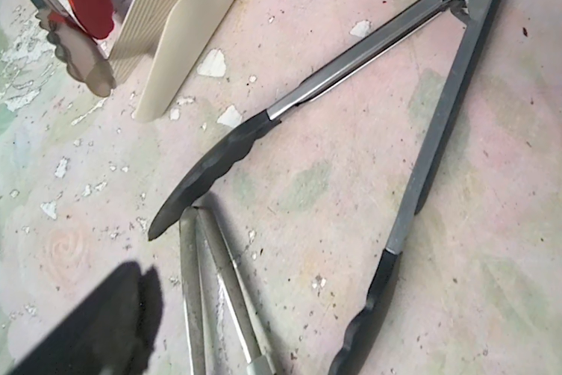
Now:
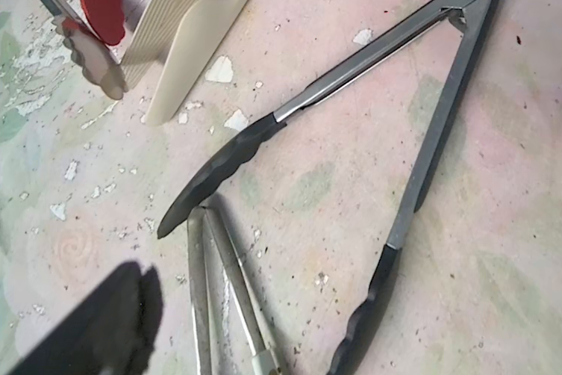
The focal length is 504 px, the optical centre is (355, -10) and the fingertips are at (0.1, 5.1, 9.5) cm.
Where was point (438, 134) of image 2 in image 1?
[440, 132]
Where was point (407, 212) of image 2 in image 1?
[407, 214]
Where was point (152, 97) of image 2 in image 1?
[142, 92]
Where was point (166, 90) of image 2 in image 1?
[157, 84]
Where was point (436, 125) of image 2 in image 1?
[437, 123]
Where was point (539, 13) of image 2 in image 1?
[546, 3]
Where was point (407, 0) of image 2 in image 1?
out of view
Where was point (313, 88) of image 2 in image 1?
[309, 83]
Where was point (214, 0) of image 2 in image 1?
out of view
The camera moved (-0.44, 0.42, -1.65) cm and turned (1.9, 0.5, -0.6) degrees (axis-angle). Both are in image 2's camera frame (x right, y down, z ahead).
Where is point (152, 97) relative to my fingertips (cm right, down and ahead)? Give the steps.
Same point in image 1: (142, 92)
Lens distortion: small
With the camera's turn undone = (142, 92) rotated by (-1.9, -0.5, 0.6) degrees = (134, 108)
Parallax in x = 134 - 152 = -18 px
Pixels from centre = 134 - 355 = -221 px
Depth = (focal length × move right - pixels from centre × move ahead) / parallax = (504 × (-0.44) - (-221) × (-1.65)) / (-18) = (-221.76 - 364.65) / (-18) = -586.41 / (-18) = 32.6 cm
Right of the camera ≈ -13.2 cm
Down from the camera ≈ 6.4 cm
From the fingertips = (right, down, depth) - fingertips = (-13.2, 6.4, 32.6) - (0.1, 5.1, 9.5) = (-13.3, 1.3, 23.1) cm
If I closed now, would that point be between the fingertips? no
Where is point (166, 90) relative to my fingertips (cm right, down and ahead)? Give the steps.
Same point in image 1: (157, 84)
Lens distortion: small
With the camera's turn undone = (157, 84) rotated by (-1.9, -0.5, 0.6) degrees = (149, 100)
Parallax in x = 149 - 166 = -17 px
Pixels from centre = 149 - 355 = -206 px
Depth = (focal length × move right - pixels from centre × move ahead) / parallax = (504 × (-0.44) - (-206) × (-1.65)) / (-17) = (-221.76 - 339.9) / (-17) = -561.66 / (-17) = 33.0 cm
Right of the camera ≈ -12.4 cm
Down from the camera ≈ 6.1 cm
From the fingertips = (right, down, depth) - fingertips = (-12.4, 6.1, 33.0) - (0.1, 5.1, 9.5) = (-12.5, 1.0, 23.5) cm
If I closed now, would that point be between the fingertips? no
